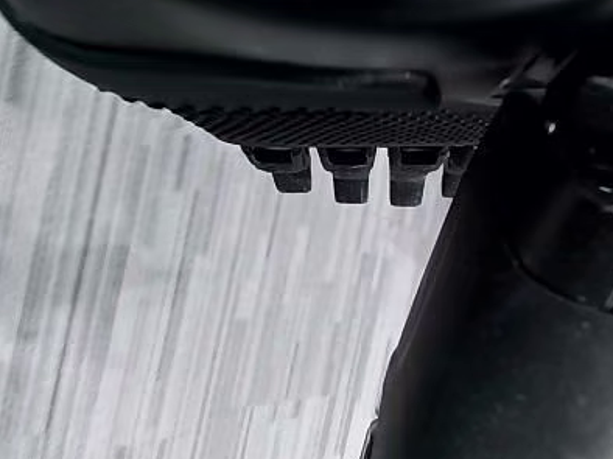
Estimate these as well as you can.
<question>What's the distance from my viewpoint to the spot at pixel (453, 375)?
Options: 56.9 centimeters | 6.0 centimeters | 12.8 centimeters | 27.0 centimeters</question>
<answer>6.0 centimeters</answer>
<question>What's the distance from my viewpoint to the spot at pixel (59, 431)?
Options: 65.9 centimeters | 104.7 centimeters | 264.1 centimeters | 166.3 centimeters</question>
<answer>65.9 centimeters</answer>
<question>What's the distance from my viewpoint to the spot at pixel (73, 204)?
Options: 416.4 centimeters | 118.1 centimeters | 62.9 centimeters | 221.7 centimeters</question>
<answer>62.9 centimeters</answer>
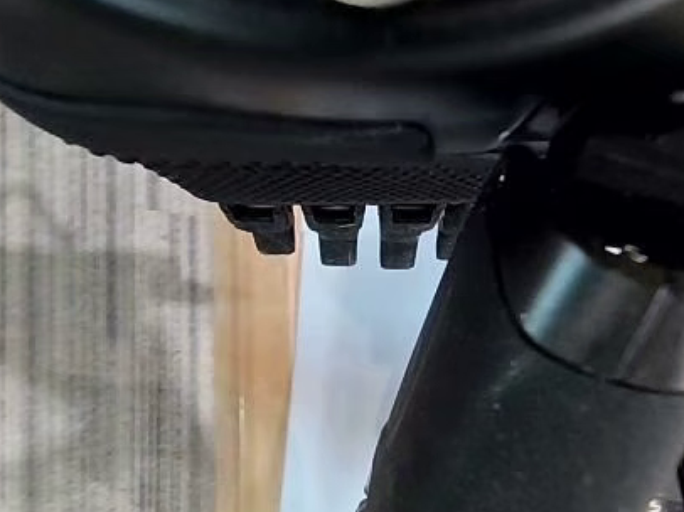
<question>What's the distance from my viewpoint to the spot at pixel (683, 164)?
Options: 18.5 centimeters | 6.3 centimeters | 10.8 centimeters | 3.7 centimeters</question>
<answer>6.3 centimeters</answer>
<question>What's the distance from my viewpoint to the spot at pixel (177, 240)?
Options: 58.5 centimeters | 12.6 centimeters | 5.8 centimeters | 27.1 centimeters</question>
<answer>58.5 centimeters</answer>
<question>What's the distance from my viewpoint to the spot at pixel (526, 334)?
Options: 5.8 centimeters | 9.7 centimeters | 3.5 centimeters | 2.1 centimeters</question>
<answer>5.8 centimeters</answer>
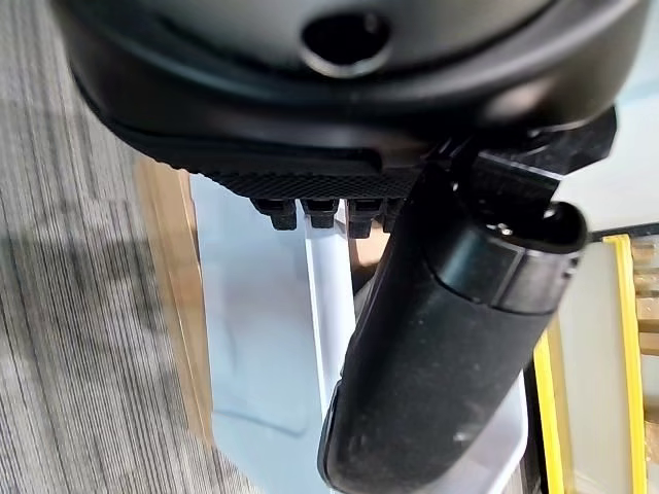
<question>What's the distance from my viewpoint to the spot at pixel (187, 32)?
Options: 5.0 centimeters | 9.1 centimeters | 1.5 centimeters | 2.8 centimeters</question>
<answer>5.0 centimeters</answer>
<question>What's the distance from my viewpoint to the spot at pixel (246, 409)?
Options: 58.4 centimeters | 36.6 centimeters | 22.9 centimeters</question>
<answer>36.6 centimeters</answer>
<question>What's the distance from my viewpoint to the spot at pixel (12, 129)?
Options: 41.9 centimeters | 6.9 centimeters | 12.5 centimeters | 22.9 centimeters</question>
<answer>41.9 centimeters</answer>
